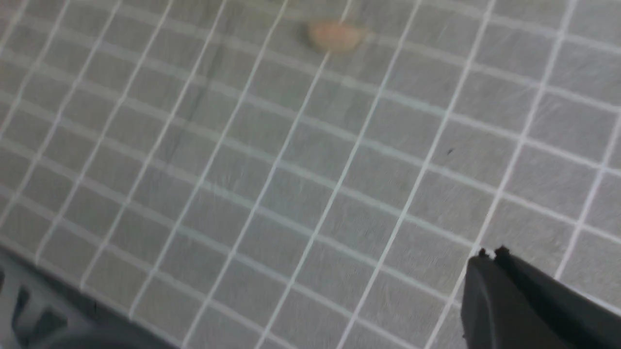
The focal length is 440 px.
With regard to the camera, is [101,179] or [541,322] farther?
[101,179]

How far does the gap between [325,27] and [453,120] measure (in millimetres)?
123

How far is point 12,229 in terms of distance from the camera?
0.38 m

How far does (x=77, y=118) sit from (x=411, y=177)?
11.20 inches

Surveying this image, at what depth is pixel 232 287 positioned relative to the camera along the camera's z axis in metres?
0.32

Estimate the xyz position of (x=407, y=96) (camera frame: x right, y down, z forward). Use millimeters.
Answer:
(64, -62, 318)

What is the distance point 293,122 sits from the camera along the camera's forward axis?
1.080 ft

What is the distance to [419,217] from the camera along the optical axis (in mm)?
301

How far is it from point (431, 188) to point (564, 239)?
0.09m

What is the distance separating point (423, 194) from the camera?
0.30m

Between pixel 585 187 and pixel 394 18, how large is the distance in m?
0.18

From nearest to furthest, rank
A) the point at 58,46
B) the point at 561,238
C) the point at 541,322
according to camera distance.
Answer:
the point at 541,322 → the point at 561,238 → the point at 58,46

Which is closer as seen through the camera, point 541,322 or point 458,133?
point 541,322

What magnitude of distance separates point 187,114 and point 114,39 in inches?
4.07

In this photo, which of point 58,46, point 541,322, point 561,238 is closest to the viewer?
point 541,322

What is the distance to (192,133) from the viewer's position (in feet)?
1.13

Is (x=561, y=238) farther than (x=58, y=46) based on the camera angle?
No

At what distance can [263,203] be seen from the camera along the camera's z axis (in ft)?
1.07

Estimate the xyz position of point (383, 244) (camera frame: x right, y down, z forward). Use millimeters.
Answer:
(44, 43, 303)

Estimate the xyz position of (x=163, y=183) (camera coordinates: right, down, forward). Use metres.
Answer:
(-0.123, 0.001, 0.347)

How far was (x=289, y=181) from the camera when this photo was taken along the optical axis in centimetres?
32.4

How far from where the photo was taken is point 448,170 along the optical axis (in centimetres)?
30.2

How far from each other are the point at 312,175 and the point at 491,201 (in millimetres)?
124
